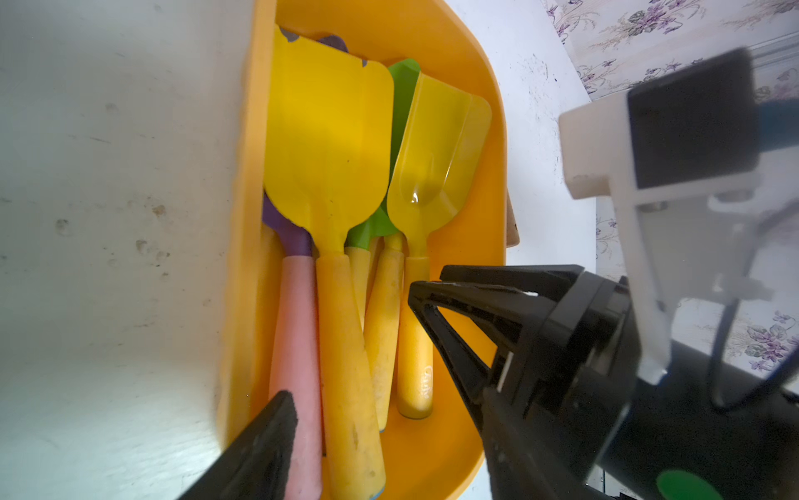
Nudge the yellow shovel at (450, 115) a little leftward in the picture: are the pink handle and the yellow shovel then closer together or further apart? closer together
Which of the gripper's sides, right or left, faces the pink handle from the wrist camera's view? left
